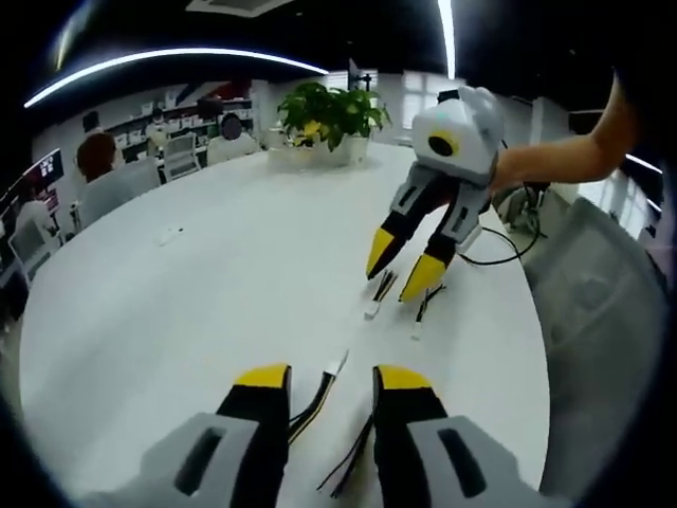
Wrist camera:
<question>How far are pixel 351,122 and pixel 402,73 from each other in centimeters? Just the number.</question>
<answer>496.0</answer>
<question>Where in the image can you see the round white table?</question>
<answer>191,295</answer>
